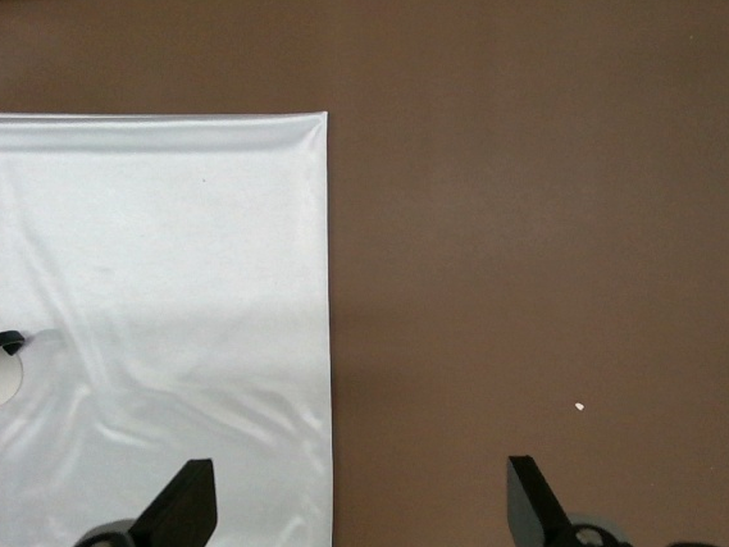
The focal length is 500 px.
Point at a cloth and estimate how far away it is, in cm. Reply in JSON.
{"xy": [154, 245], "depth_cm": 59.7}
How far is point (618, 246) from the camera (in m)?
0.592
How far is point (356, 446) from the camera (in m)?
0.610
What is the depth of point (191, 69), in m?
0.587
